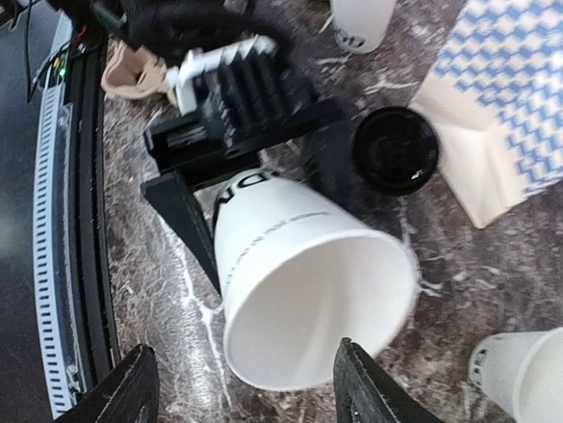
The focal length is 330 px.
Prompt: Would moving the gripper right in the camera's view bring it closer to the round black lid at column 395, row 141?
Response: yes

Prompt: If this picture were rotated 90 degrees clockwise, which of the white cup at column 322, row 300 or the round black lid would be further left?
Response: the white cup

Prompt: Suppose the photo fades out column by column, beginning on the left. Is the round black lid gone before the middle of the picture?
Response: no

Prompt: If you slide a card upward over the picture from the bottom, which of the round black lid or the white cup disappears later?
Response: the round black lid

